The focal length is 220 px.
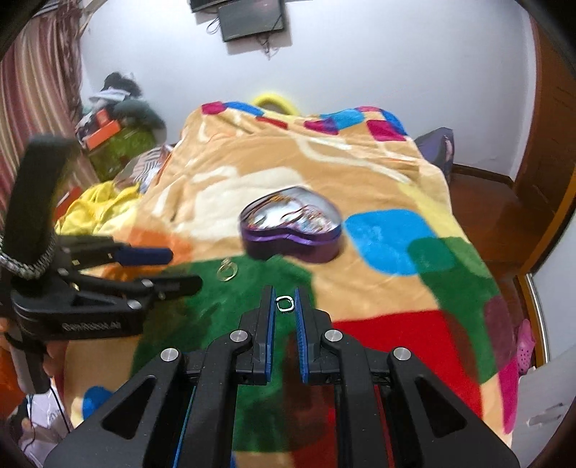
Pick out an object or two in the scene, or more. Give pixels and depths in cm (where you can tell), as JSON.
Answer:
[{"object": "small silver ring", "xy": [284, 303]}, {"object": "heart-shaped purple tin", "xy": [291, 239], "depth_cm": 19.7}]

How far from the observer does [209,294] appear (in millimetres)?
189

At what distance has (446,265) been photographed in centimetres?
17.8

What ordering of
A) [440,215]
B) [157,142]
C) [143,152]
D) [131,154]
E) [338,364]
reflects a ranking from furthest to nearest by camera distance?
1. [157,142]
2. [143,152]
3. [131,154]
4. [440,215]
5. [338,364]

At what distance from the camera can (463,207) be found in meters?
1.022

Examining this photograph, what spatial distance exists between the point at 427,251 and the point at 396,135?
1.672ft

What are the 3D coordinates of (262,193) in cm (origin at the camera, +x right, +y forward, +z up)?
(-2.6, 31.0, 6.4)

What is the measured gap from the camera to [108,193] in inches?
23.12

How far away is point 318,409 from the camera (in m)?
0.109

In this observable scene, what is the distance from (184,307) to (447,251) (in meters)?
0.271

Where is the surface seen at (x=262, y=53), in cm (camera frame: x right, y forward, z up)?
(-10.9, 100.5, 112.1)

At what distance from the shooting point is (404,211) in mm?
240

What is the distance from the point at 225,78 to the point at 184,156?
1.004 m

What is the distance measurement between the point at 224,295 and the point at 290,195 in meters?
0.134

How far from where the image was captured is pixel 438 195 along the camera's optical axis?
1.258ft

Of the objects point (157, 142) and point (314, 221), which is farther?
point (157, 142)

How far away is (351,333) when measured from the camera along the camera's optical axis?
0.470 ft

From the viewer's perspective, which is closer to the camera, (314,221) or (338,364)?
(338,364)
